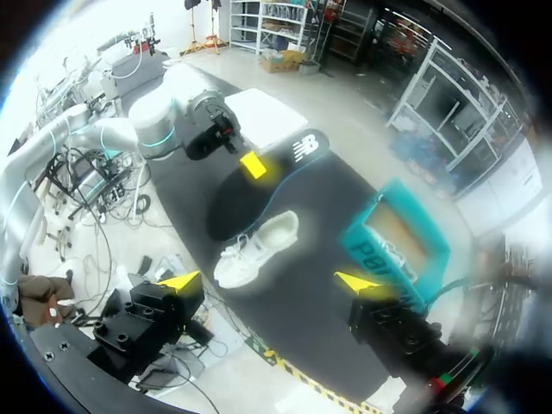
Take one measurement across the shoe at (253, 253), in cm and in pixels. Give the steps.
True span ≈ 27.4 cm
Edge pixels: (216, 280), (299, 223)
Span in pixels = √((299 - 216)² + (280 - 223)²) = 101 px
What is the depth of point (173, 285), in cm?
8.0
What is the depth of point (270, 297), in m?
0.49
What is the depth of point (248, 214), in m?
0.28
